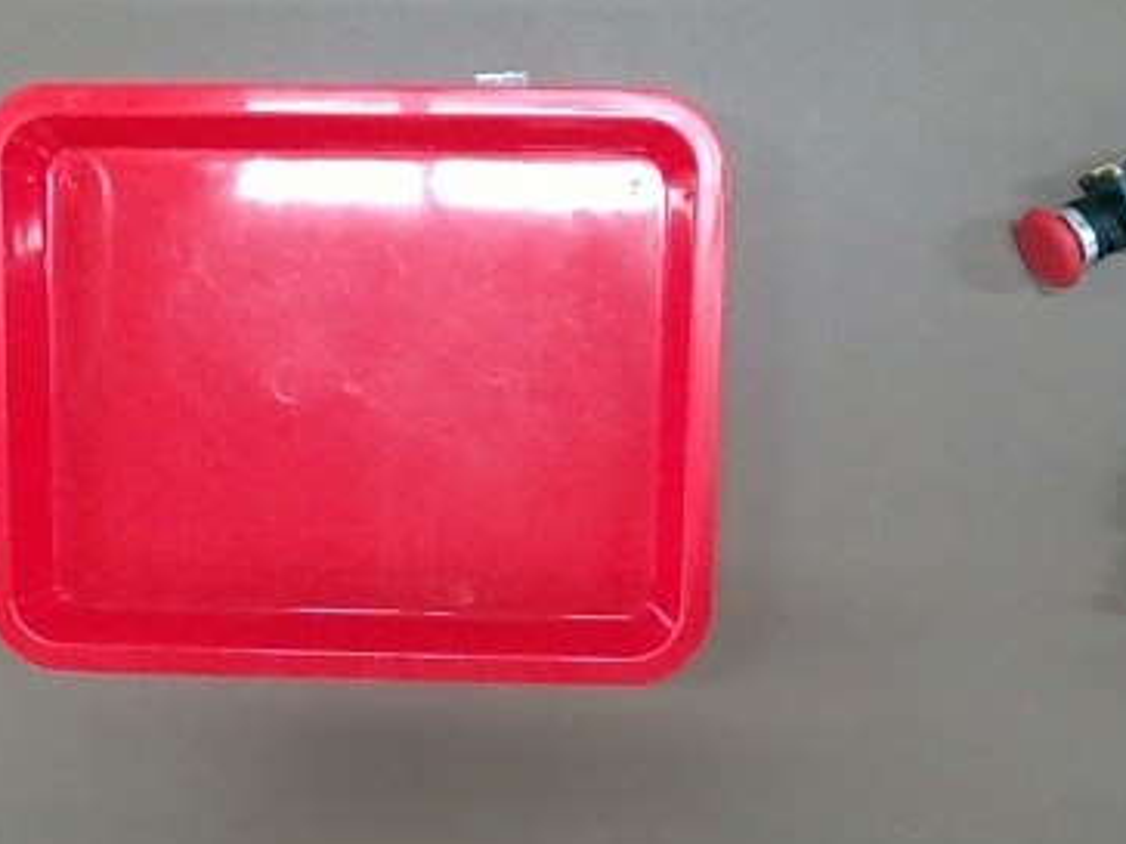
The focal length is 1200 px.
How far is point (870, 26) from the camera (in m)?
0.541
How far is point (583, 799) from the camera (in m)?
0.598
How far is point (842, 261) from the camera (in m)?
0.556
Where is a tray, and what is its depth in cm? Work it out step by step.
Position in the image: (354, 363)
Edge pixels: (344, 676), (350, 89)
Apparent span = sqrt((350 - 344)^2 + (676 - 89)^2) = 587 px
Actual span ≈ 26.4 cm
Distance = focal length * actual span / apparent span = 1200 * 26.4 / 587 = 54.0 cm
